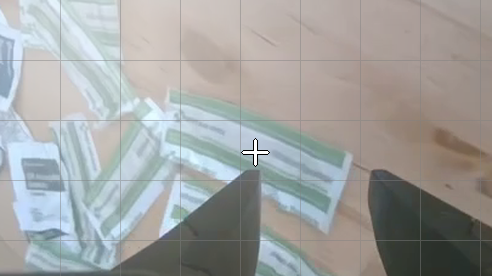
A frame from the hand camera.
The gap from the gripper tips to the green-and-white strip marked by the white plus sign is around 6.2 cm.
